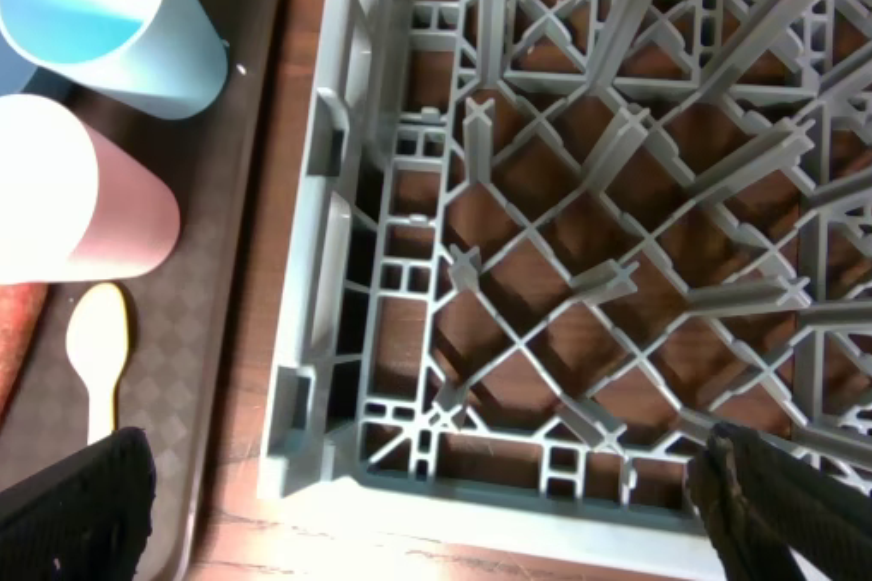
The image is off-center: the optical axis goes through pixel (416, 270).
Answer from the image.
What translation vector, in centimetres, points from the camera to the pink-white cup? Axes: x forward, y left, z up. [22.1, 14.8, 2.4]
